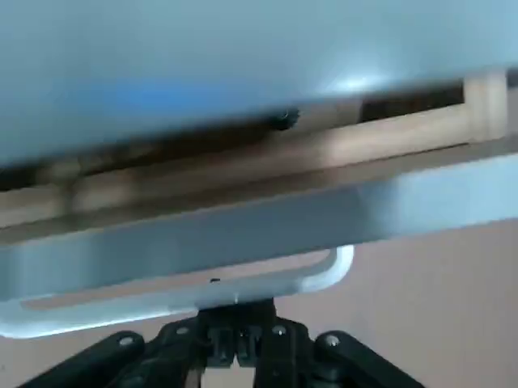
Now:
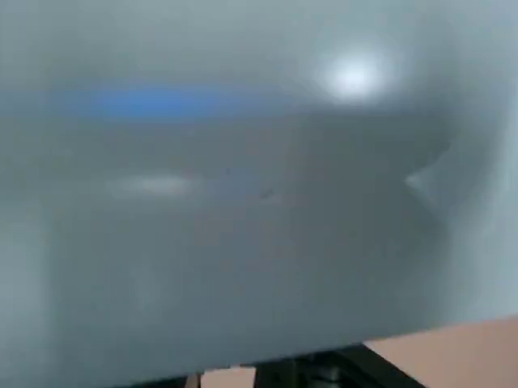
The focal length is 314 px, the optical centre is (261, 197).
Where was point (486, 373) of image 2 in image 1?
[483, 356]
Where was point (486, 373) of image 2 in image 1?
[484, 355]
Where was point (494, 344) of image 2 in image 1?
[493, 326]
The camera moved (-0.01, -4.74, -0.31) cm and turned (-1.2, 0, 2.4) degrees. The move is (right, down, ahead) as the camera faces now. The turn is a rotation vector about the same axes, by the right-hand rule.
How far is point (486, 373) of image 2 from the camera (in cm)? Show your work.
Same point in image 1: (483, 356)
Lens distortion: small
Without the rotation = (483, 356) rotated by (1.2, 0, -2.4) degrees = (487, 339)
Shift in y = 339 - 373 = -34 px
Pixels from centre = 339 - 197 = 142 px
Depth = (focal length · move down - pixels from centre · move ahead) / shift = (314 · (-4.74) - 142 · (-0.31)) / (-34) = (-1488.36 - (-44.02)) / (-34) = -1444.34 / (-34) = 42.5 cm
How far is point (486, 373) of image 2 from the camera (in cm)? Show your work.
Same point in image 1: (484, 355)
Lens distortion: small
Without the rotation = (484, 355) rotated by (1.2, 0, -2.4) degrees = (488, 338)
Shift in y = 338 - 373 = -35 px
Pixels from centre = 338 - 197 = 141 px
Depth = (focal length · move down - pixels from centre · move ahead) / shift = (314 · (-4.74) - 141 · (-0.31)) / (-35) = (-1488.36 - (-43.71)) / (-35) = -1444.65 / (-35) = 41.3 cm
